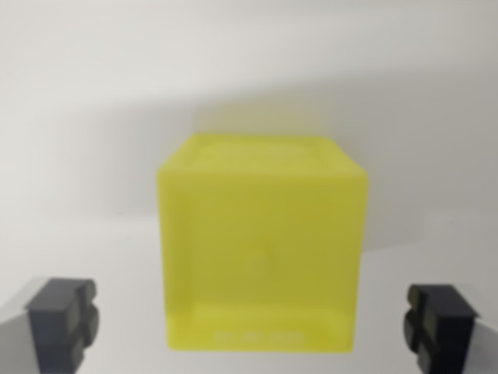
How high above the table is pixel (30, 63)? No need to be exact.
0.00 m
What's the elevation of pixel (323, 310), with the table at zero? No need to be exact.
0.05 m
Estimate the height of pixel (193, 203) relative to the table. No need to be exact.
0.05 m
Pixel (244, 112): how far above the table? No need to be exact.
0.00 m
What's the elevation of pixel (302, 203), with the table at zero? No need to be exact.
0.05 m
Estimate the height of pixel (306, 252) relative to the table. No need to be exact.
0.05 m
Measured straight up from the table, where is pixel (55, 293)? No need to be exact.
0.07 m
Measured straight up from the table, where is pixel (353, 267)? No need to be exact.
0.05 m
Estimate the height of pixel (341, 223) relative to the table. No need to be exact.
0.05 m
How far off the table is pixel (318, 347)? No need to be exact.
0.05 m
